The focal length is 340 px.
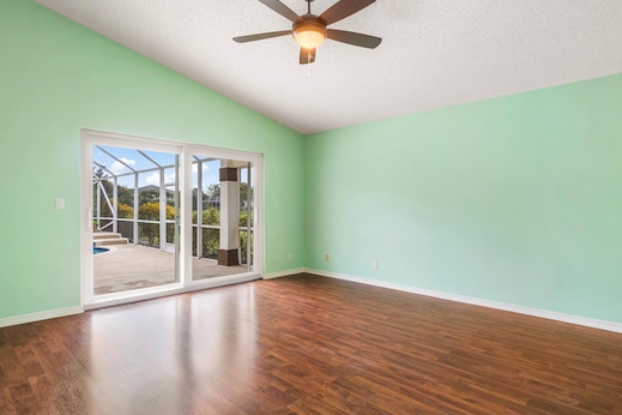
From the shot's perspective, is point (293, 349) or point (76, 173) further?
point (76, 173)

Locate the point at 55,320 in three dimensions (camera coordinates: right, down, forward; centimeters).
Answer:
(-281, 125, 391)

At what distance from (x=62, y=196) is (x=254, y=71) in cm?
272

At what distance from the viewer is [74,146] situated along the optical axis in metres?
4.17

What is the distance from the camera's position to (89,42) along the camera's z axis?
4.29 metres

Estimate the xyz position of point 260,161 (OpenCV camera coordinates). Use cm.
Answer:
(-86, -80, 600)

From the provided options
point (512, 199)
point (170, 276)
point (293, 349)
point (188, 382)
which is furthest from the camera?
point (170, 276)

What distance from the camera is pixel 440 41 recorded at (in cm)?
331

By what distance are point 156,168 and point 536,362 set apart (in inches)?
201

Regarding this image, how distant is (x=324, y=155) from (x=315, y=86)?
67.5 inches

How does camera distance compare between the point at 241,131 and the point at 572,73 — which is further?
the point at 241,131

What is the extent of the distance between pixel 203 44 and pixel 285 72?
1.01 m

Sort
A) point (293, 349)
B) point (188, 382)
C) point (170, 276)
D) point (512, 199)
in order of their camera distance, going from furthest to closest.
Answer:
point (170, 276)
point (512, 199)
point (293, 349)
point (188, 382)

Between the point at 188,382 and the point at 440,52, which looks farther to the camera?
the point at 440,52

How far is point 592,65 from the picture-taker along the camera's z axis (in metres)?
3.23

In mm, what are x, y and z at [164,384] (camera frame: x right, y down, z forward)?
(-1039, 1266, 2485)

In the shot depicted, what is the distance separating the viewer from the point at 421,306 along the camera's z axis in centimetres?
423

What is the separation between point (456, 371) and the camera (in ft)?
8.33

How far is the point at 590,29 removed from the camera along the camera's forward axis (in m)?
2.81

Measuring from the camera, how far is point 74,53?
418 centimetres

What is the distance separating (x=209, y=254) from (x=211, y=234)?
40cm

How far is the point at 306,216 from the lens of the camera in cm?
658

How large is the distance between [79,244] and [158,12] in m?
2.78
